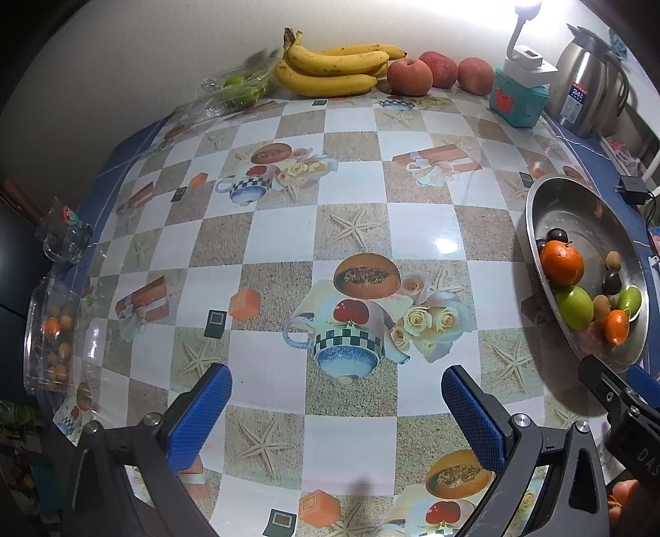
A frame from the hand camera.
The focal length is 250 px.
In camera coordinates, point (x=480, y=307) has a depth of 18.2 centimeters.
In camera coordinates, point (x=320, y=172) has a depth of 25.1 centimeters.
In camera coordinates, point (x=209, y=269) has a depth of 22.5 centimeters.
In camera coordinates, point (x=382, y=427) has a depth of 16.0 centimeters.
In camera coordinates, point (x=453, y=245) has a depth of 20.4 centimeters.
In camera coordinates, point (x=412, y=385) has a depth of 16.9 centimeters.
